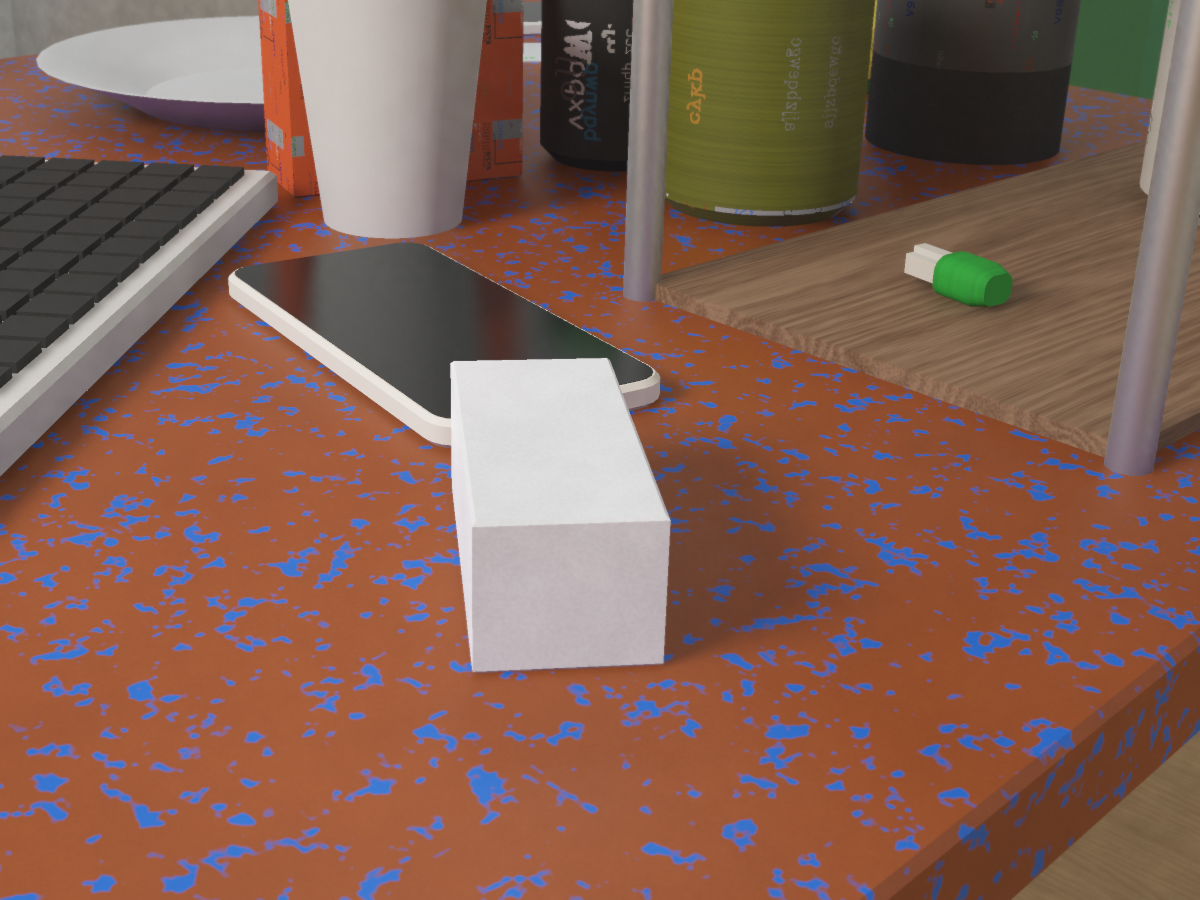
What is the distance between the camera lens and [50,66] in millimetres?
747

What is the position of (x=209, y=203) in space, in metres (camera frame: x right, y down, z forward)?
(-0.136, -0.086, 0.569)

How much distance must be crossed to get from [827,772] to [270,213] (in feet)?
1.272

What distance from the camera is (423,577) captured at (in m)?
0.356

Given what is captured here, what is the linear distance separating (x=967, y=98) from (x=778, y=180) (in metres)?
0.146

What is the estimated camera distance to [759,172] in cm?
60.0

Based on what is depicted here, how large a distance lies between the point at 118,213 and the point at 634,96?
0.586ft

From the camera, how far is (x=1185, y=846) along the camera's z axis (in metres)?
1.536

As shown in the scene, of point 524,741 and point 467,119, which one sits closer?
point 524,741

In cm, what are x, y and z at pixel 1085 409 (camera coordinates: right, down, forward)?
(13.1, -1.1, 44.2)

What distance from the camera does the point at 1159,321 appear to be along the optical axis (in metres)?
0.399

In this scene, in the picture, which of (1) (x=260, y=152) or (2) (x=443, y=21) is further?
(1) (x=260, y=152)

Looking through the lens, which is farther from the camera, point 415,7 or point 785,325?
point 415,7

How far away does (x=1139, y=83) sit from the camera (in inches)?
108.64

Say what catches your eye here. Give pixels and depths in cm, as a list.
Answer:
- plug [960,275]: 51.4 cm
- phone [416,326]: 47.9 cm

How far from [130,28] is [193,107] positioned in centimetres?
17.1

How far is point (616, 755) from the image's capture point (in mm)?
297

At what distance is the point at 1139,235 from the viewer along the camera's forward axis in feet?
1.964
